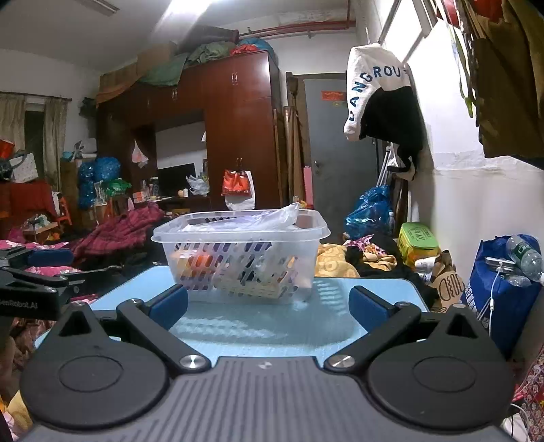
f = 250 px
What is the depth value of the dark wardrobe at (238, 136)?
Roughly 2.51 meters.
depth from camera for pixel (379, 159)
That's 2.58 meters.
Distance of pixel (274, 161) from camera < 1 meter?
No
Give me the range from the camera to pixel (324, 199).
It's roughly 2.76 meters from the lens.
